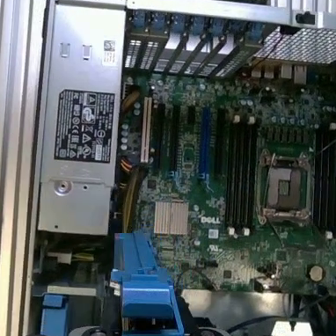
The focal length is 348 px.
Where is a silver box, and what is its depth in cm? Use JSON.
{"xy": [83, 117], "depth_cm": 31.5}
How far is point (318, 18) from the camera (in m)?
0.331
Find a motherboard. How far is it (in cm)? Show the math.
Position in the image: (233, 161)
Opposite edges: (229, 290), (236, 79)
Span in pixels = sqrt((236 - 229)^2 + (290 - 79)^2) = 211 px
Real span ≈ 28.9 cm
Depth = focal length * real span / span in pixels = 348 * 28.9 / 211 = 47.7 cm
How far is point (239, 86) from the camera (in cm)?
48.0
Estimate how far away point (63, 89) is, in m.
0.315
